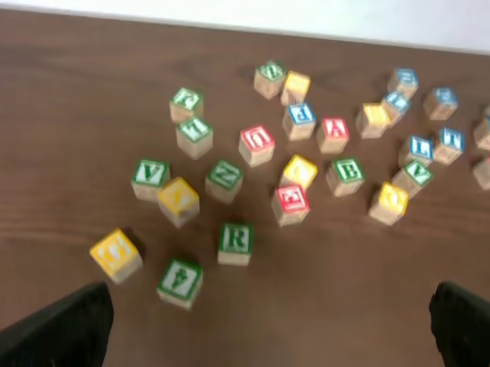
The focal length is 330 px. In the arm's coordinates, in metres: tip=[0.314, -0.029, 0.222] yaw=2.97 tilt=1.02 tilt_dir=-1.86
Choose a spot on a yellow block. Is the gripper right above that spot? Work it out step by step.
Yellow block: at (179, 197)
Where the gripper would land: (219, 358)
Gap right in the picture ≈ -0.051 m
Gap up in the picture ≈ 0.136 m
Picture right, in the arm's axes = (cos(yaw), sin(yaw)) = (cos(2.97), sin(2.97)) = (-0.985, 0.171)
Picture up, in the arm's axes = (-sin(yaw), cos(yaw)) = (-0.171, -0.985)
Move = gap right × picture right + gap up × picture up = -0.051 × (-0.985, 0.171) + 0.136 × (-0.171, -0.985) = (0.027, -0.143) m
Goal = tip + move = (0.314, -0.029) + (0.027, -0.143) = (0.341, -0.172) m
Distance to move = √(0.027² + (-0.143)²) = 0.146 m
Lined up (within 0.02 m)? 0.146 ≥ 0.02, so no
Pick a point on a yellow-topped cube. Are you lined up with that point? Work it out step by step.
Yellow-topped cube: at (113, 253)
Where the gripper would land: (219, 358)
Gap right in the picture ≈ -0.099 m
Gap up in the picture ≈ 0.077 m
Picture right, in the arm's axes = (cos(yaw), sin(yaw)) = (cos(2.97), sin(2.97)) = (-0.985, 0.171)
Picture up, in the arm's axes = (-sin(yaw), cos(yaw)) = (-0.171, -0.985)
Move = gap right × picture right + gap up × picture up = -0.099 × (-0.985, 0.171) + 0.077 × (-0.171, -0.985) = (0.084, -0.093) m
Goal = tip + move = (0.314, -0.029) + (0.084, -0.093) = (0.398, -0.122) m
Distance to move = √(0.084² + (-0.093)²) = 0.125 m
Lined up (within 0.02 m)? 0.125 ≥ 0.02, so no
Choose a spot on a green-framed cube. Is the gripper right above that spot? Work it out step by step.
Green-framed cube: at (181, 281)
Where the gripper would land: (219, 358)
Gap right in the picture ≈ -0.038 m
Gap up in the picture ≈ 0.056 m
Picture right, in the arm's axes = (cos(yaw), sin(yaw)) = (cos(2.97), sin(2.97)) = (-0.985, 0.171)
Picture up, in the arm's axes = (-sin(yaw), cos(yaw)) = (-0.171, -0.985)
Move = gap right × picture right + gap up × picture up = -0.038 × (-0.985, 0.171) + 0.056 × (-0.171, -0.985) = (0.028, -0.062) m
Goal = tip + move = (0.314, -0.029) + (0.028, -0.062) = (0.342, -0.091) m
Distance to move = √(0.028² + (-0.062)²) = 0.068 m
Lined up (within 0.02 m)? 0.068 ≥ 0.02, so no
